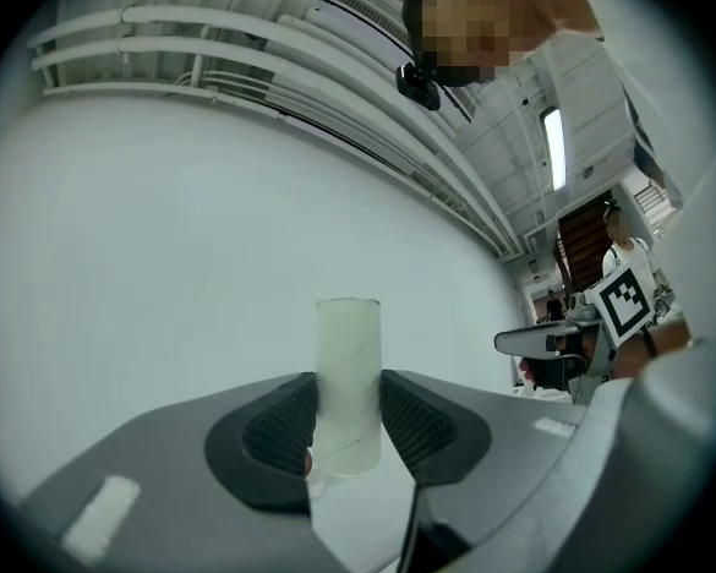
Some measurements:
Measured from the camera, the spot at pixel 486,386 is 119.0 cm away.
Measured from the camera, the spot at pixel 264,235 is 59.8 cm away.
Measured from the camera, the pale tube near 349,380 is 10.0 cm away.
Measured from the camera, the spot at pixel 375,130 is 98.3 cm away.
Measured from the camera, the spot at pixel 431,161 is 115.3 cm away.
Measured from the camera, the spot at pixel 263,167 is 68.4 cm away.
